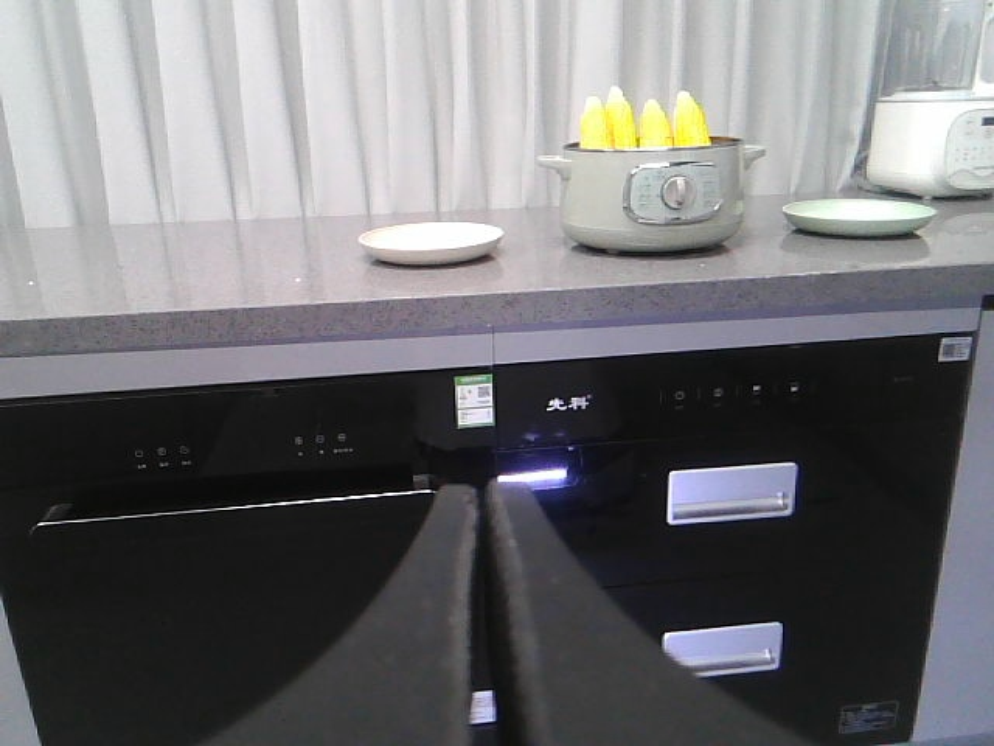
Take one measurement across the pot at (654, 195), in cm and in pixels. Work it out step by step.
True span ≈ 23.0 cm
Endpoints: (561, 200), (743, 192)
Span in the image = sqrt((743 - 561)^2 + (200 - 192)^2) = 182 px
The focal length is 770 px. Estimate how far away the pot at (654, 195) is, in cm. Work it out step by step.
Distance = focal length * true span / span in the image = 770 * 23.0 / 182 = 97.3 cm
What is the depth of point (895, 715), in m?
1.12
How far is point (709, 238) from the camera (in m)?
0.97
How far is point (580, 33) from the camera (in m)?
1.38
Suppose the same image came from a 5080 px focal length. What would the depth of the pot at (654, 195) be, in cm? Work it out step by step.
Distance = focal length * true span / span in the image = 5080 * 23.0 / 182 = 642.0 cm
